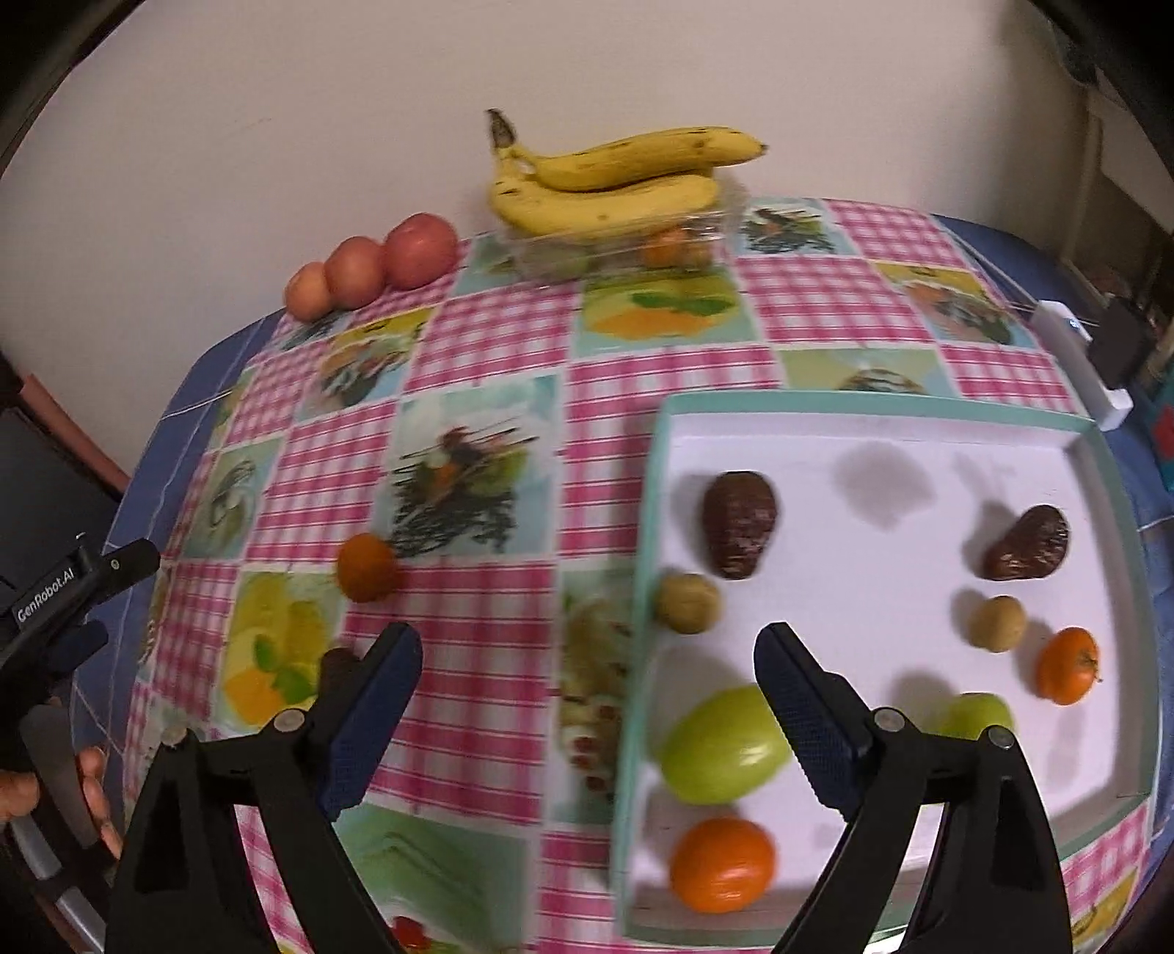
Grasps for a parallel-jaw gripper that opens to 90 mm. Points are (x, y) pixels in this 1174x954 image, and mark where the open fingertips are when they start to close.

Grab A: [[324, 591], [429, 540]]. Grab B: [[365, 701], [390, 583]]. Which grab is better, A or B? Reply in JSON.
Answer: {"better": "A", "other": "finger_hits_object"}

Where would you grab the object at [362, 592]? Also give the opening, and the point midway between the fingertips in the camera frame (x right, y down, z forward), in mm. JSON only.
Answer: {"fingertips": [[349, 621], [399, 530]], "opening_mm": 57, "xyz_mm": [-112, 38, 220]}

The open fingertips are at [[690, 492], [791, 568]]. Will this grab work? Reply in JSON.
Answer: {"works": true}

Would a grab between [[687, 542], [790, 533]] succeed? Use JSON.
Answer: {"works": true}

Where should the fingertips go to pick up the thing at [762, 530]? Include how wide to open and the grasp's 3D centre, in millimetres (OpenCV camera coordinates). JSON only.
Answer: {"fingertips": [[675, 523], [796, 547]], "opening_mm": 54, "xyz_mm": [65, 14, 186]}

